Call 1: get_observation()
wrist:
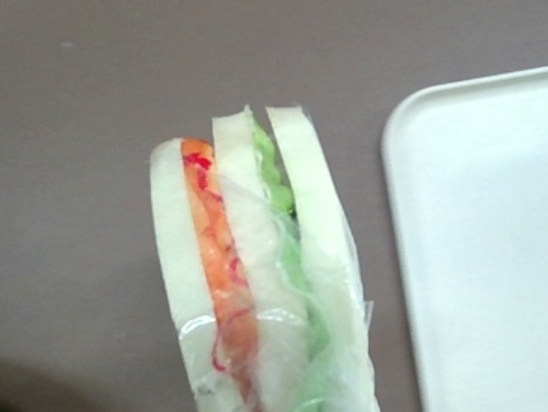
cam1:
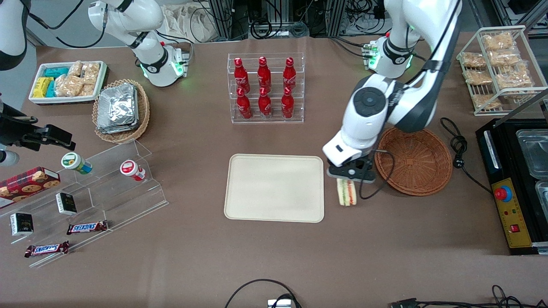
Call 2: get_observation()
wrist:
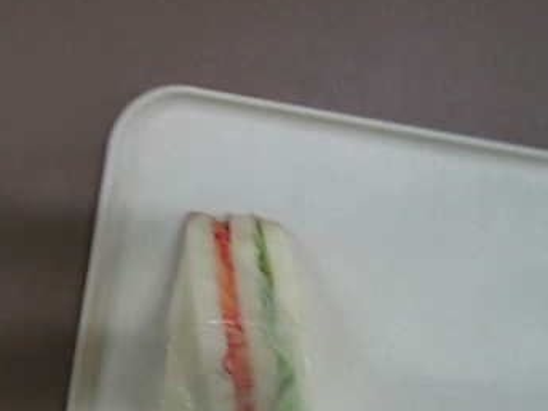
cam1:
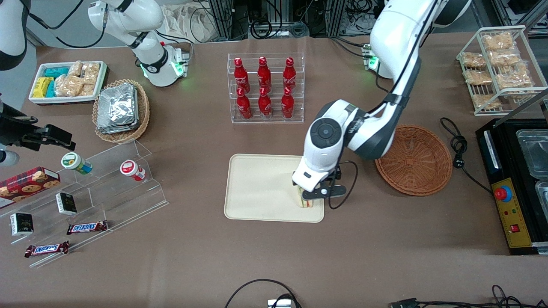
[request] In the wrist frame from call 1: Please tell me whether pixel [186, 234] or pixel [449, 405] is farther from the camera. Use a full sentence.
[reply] Between pixel [186, 234] and pixel [449, 405], the more distant from the lens is pixel [449, 405].
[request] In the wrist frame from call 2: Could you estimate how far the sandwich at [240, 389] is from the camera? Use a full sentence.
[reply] The photo places the sandwich at [240, 389] at a depth of 9.8 inches.
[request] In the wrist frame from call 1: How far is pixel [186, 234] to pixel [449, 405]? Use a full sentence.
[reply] distance from pixel [186, 234] to pixel [449, 405] is roughly 9.7 inches
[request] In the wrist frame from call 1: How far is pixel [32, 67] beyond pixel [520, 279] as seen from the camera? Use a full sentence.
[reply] Depth-wise, pixel [32, 67] exceeds pixel [520, 279] by 2.4 inches.
